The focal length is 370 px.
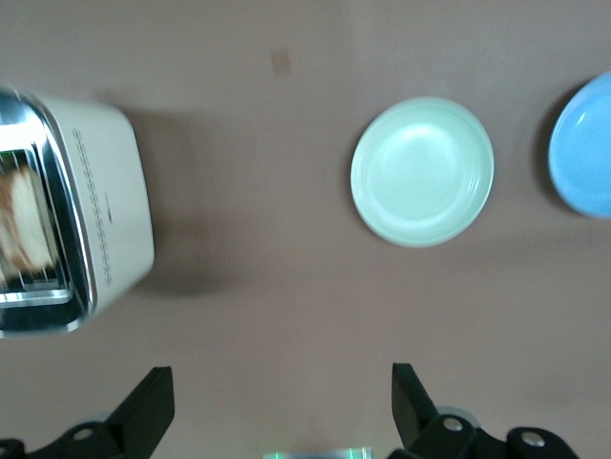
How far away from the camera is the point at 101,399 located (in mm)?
623

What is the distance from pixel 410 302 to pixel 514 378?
23.2cm

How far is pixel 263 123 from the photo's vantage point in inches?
20.32

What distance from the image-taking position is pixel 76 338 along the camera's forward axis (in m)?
0.594

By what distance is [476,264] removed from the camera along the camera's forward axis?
56.8cm

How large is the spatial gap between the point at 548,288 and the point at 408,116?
0.354 m

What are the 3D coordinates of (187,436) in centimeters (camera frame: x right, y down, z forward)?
(-21.2, 35.5, 64.3)

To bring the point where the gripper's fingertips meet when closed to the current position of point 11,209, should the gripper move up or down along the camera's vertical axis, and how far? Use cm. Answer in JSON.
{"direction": "up", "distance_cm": 8.5}

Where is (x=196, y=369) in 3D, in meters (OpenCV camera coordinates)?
(-0.186, 0.225, 0.610)

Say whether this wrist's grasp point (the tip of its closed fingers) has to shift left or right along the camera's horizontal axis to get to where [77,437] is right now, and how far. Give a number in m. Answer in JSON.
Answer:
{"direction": "left", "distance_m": 0.053}

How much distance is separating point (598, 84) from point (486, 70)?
0.147 meters

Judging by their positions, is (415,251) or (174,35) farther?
(415,251)

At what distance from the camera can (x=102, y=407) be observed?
0.627m

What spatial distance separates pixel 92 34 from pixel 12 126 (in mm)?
221

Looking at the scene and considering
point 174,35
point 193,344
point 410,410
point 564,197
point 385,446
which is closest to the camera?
point 410,410

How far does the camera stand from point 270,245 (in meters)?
0.559

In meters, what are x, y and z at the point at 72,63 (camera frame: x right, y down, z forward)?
(-0.319, -0.229, 0.495)

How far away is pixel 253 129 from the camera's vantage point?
0.518m

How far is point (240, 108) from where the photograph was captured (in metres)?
0.511

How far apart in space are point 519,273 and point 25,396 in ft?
2.741

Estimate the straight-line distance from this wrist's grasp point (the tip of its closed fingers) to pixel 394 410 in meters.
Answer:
0.049

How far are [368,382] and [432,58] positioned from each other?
50.4 centimetres

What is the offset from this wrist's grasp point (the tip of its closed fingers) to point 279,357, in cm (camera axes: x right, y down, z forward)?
(-3.8, 14.0, 44.1)

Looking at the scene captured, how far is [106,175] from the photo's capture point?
16.49 inches

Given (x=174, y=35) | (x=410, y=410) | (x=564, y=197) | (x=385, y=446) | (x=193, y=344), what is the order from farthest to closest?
(x=385, y=446) → (x=193, y=344) → (x=564, y=197) → (x=174, y=35) → (x=410, y=410)

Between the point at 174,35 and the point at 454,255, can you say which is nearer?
the point at 174,35
